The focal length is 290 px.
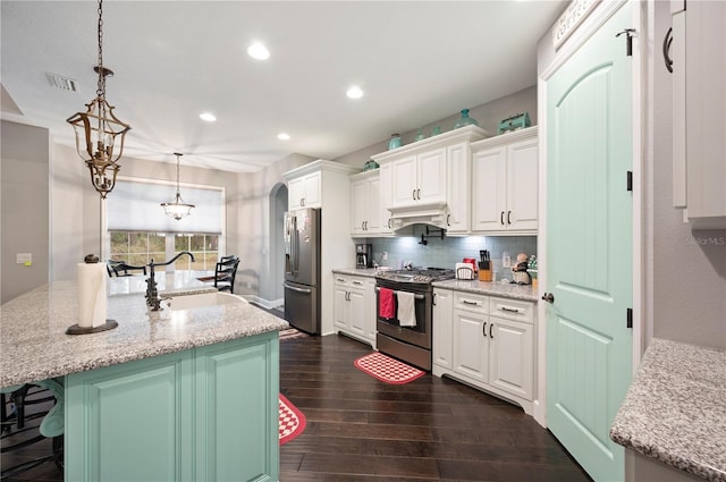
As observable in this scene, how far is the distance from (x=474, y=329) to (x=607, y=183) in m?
1.55

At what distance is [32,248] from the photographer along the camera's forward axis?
3.65m

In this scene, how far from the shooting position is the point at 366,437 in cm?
200

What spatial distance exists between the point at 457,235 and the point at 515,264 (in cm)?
61

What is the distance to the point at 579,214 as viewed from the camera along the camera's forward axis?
5.55 feet

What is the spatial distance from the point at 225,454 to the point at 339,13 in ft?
8.48

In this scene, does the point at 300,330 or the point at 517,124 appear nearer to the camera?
the point at 517,124

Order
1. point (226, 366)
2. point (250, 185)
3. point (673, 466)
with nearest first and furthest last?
1. point (673, 466)
2. point (226, 366)
3. point (250, 185)

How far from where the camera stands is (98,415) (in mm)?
1075

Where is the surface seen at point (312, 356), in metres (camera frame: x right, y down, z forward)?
(-0.59, 1.34, 3.39)

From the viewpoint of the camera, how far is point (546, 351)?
6.60 feet

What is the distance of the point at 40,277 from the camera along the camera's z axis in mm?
3707

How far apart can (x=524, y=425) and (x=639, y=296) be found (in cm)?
136

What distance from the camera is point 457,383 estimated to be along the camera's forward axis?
2.72m

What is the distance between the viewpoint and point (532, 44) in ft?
7.29

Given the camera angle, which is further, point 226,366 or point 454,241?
point 454,241

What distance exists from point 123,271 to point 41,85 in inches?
121

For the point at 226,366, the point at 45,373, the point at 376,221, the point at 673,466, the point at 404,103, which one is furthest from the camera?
the point at 376,221

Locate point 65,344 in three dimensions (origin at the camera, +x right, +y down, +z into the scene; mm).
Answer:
(-1182, 410, 1159)

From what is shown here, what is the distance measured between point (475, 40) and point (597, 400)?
8.07 feet

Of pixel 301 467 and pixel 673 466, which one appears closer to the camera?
pixel 673 466

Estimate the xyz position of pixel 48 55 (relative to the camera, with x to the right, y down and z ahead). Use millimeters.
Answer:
(-2516, -1487, 2334)

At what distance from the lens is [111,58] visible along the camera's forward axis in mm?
2363
